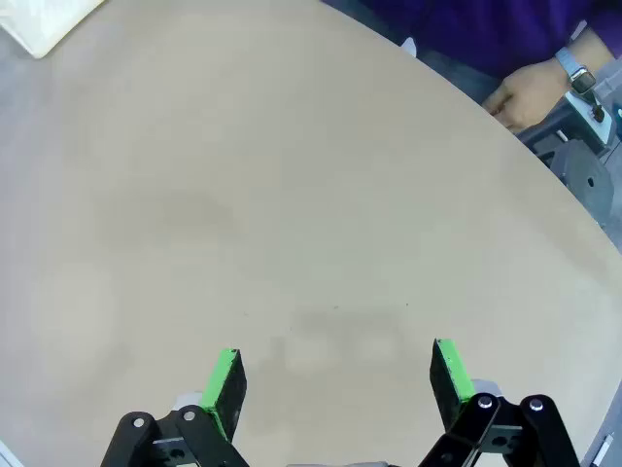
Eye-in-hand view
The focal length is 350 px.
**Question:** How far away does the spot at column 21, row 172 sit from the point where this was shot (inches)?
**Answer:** 9.5 in

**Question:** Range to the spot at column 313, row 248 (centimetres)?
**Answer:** 25.4 cm

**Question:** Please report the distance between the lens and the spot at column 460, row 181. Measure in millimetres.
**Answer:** 261 mm

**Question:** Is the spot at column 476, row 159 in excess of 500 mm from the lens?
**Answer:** no

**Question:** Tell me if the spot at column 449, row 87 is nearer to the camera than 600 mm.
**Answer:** yes

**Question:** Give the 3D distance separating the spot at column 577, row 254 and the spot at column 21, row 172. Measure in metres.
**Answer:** 0.503 m

